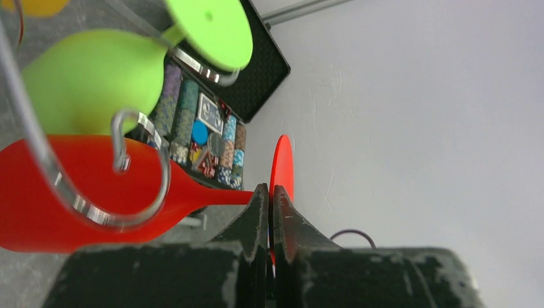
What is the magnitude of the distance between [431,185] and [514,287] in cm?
29.4

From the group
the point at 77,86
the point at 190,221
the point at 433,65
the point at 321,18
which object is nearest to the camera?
the point at 77,86

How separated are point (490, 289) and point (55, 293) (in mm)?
892

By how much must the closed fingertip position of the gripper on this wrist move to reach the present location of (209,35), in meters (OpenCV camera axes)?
(-0.036, -0.086, 0.006)

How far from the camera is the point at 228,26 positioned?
0.18 meters

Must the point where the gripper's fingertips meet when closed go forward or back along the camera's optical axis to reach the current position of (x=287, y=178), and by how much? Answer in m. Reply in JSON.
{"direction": "forward", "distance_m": 0.020}

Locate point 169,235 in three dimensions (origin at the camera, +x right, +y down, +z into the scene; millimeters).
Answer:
(-213, 161, 549)

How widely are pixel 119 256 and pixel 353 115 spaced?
0.76 meters

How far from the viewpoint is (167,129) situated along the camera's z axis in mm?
498

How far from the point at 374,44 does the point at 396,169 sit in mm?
330

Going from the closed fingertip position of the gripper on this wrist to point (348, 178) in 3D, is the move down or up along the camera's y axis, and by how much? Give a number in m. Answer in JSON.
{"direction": "down", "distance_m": 0.046}

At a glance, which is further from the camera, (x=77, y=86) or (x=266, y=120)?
(x=266, y=120)

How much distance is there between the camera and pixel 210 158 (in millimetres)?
618

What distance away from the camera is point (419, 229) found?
711 millimetres

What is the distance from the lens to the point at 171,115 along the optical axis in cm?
50.7

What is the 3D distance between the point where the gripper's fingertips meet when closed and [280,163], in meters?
0.01

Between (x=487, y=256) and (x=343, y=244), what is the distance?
34.2 centimetres

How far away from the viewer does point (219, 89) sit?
66.3 centimetres

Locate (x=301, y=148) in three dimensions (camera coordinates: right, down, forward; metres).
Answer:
(0.073, -0.019, 0.817)

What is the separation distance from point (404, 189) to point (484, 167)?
0.18 metres

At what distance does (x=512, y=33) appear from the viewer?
60.3 centimetres

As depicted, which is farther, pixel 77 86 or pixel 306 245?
pixel 77 86

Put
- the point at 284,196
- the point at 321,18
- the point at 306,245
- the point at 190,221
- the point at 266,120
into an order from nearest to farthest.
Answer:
1. the point at 306,245
2. the point at 284,196
3. the point at 190,221
4. the point at 321,18
5. the point at 266,120

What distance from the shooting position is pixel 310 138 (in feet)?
2.63

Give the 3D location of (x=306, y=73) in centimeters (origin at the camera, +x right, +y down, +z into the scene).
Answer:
(8.7, -23.2, 79.0)

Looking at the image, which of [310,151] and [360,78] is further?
[310,151]

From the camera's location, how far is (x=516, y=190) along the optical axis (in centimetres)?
62.3
